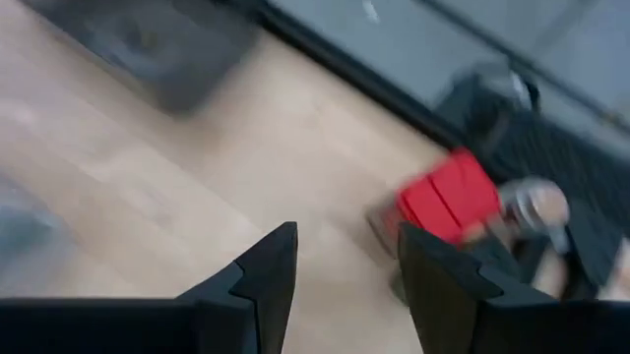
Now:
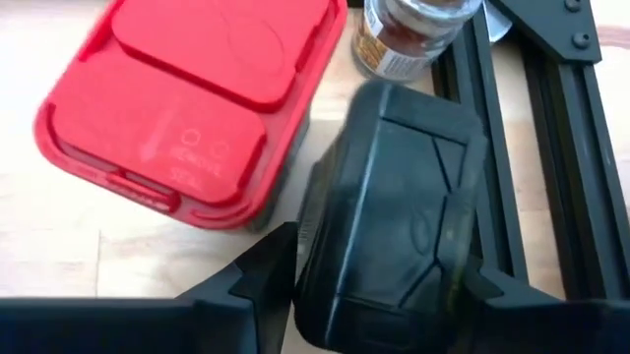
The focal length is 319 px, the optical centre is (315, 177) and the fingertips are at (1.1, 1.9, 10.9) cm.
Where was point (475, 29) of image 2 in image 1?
[549, 241]
